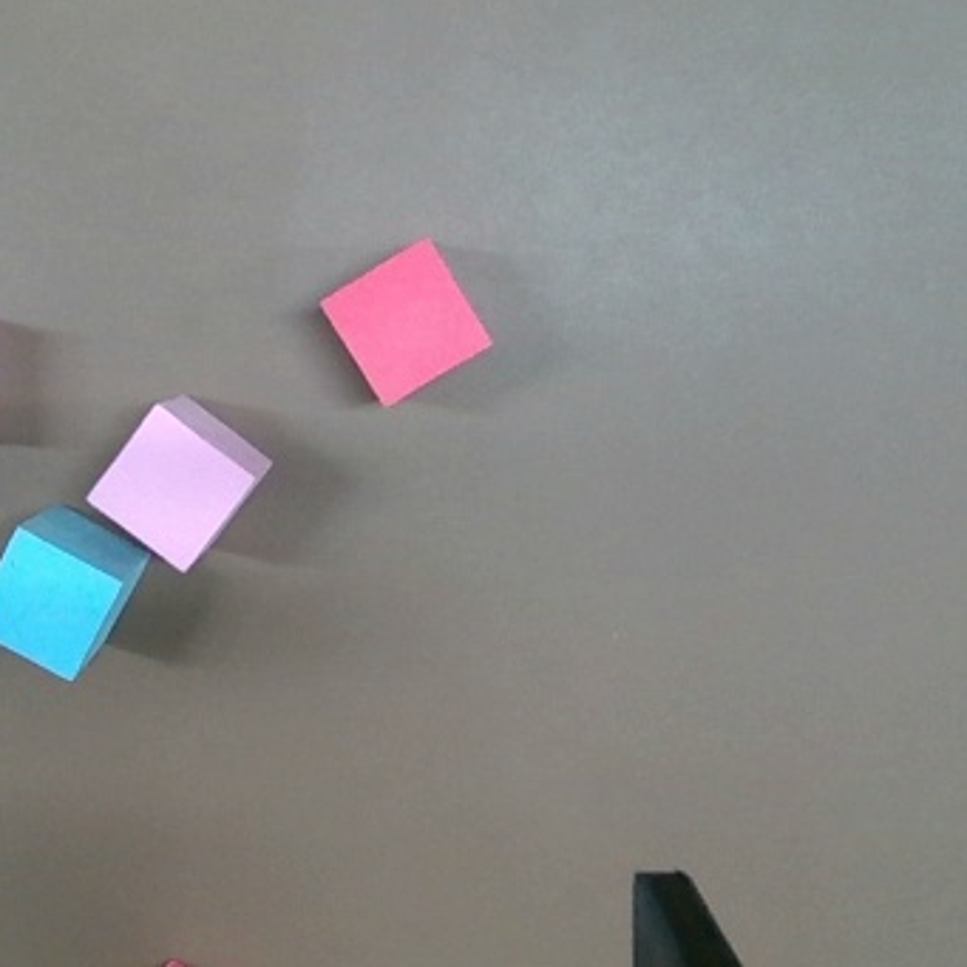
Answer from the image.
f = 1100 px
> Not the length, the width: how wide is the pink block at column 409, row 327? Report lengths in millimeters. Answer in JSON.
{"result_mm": 58}
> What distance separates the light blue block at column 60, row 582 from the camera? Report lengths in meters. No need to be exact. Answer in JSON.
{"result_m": 0.54}
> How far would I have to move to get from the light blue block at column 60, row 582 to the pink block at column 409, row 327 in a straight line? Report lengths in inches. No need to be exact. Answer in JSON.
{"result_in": 8}
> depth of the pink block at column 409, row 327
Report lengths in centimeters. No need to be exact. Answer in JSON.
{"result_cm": 51}
